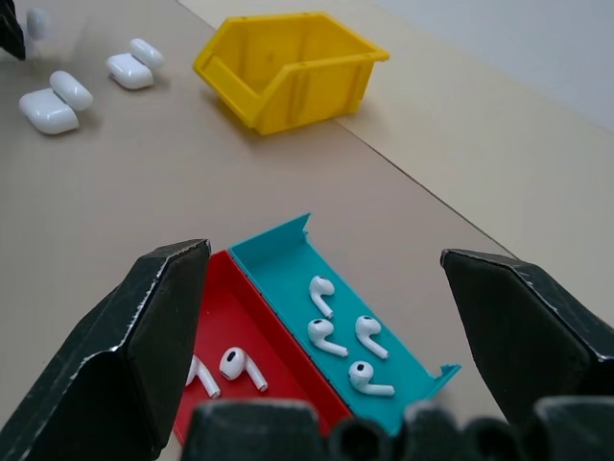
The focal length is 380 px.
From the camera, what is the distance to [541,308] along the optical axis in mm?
65

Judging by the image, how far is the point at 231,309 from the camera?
24.3 centimetres

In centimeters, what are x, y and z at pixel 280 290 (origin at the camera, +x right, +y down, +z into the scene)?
(-1.7, 4.3, 26.1)

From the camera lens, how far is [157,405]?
0.065 metres

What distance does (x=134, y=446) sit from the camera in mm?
63

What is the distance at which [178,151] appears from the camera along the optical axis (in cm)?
34.0

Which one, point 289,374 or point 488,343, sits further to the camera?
point 289,374

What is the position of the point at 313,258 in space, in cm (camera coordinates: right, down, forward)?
(0.6, 2.3, 28.4)

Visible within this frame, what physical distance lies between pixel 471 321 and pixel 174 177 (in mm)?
280

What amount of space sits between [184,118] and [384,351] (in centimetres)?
28.6

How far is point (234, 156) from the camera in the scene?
0.349 meters

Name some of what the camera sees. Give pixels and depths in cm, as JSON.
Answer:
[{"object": "teal tray", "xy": [279, 252], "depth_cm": 28.0}, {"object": "red tray", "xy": [223, 304], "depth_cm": 24.3}]

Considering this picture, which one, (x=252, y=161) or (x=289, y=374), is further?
(x=252, y=161)

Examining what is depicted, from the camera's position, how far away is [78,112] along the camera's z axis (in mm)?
350

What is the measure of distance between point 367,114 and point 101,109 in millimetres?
286

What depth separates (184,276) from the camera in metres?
0.080

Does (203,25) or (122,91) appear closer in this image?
(122,91)

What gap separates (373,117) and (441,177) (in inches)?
4.46
